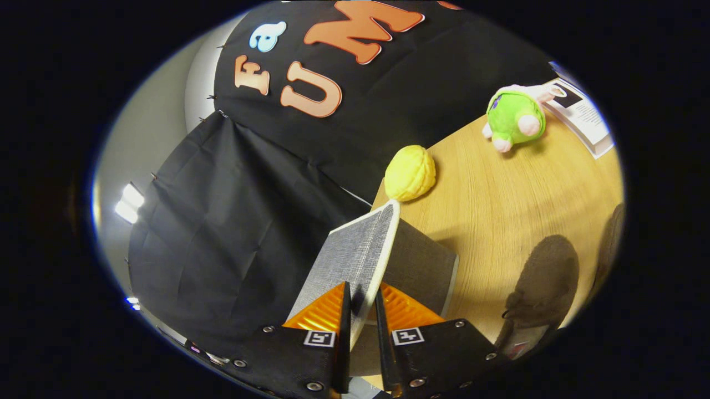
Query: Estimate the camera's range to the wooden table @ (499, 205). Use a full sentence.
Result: Looking through the camera, the wooden table @ (499, 205) is about 243 mm away.
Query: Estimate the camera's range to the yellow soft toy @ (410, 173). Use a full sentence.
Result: Looking through the camera, the yellow soft toy @ (410, 173) is about 413 mm away.
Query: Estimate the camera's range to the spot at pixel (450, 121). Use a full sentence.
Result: Looking through the camera, the spot at pixel (450, 121) is about 526 mm away.
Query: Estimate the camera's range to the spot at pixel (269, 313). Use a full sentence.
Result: Looking through the camera, the spot at pixel (269, 313) is about 739 mm away.
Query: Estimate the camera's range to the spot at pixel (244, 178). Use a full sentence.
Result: Looking through the camera, the spot at pixel (244, 178) is about 872 mm away.
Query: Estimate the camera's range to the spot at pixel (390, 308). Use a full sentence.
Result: Looking through the camera, the spot at pixel (390, 308) is about 97 mm away.
